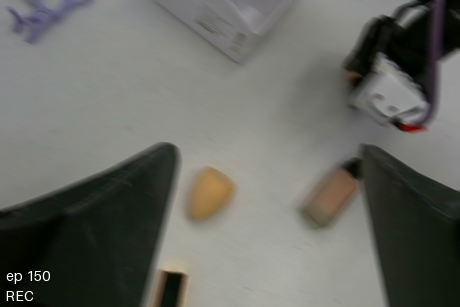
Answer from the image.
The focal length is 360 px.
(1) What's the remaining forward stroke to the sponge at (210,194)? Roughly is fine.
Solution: 8 centimeters.
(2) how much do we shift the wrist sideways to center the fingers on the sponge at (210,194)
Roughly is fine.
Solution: Left: 6 centimeters.
